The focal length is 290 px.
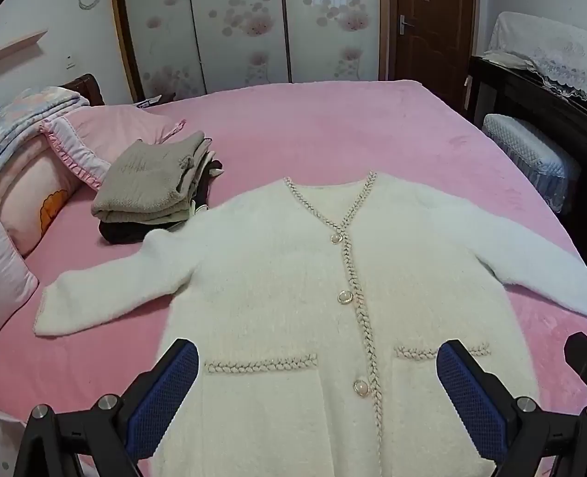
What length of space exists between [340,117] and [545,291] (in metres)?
0.857

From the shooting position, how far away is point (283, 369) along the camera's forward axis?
33.1 centimetres

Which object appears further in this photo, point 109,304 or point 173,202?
point 173,202

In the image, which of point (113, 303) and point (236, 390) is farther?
point (113, 303)

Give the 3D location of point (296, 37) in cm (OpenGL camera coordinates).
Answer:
(-0.7, 154.8, -179.8)

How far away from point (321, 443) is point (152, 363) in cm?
26.2

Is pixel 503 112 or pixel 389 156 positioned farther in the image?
pixel 503 112

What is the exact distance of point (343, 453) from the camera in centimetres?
24.5

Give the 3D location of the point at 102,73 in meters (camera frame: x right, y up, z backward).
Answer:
(-1.526, 1.332, -1.595)

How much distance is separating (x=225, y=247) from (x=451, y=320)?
1.272 ft

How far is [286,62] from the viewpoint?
194.3 cm

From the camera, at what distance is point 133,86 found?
6.546 ft

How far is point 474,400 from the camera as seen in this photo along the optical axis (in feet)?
0.224

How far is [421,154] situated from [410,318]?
526 mm

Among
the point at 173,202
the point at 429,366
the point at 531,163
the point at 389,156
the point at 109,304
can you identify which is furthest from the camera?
the point at 531,163

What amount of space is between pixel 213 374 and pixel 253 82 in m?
2.269

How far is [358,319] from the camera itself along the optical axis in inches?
14.61

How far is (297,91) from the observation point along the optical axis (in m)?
1.317

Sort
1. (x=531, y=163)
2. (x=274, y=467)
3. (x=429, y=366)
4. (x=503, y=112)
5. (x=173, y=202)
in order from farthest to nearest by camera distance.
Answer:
(x=503, y=112) → (x=531, y=163) → (x=173, y=202) → (x=429, y=366) → (x=274, y=467)

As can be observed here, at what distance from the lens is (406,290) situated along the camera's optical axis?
40.0 centimetres

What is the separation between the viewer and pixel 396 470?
0.223 meters

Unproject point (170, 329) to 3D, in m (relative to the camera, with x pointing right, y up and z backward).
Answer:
(-0.189, -0.135, -0.391)

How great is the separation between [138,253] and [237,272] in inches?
9.40
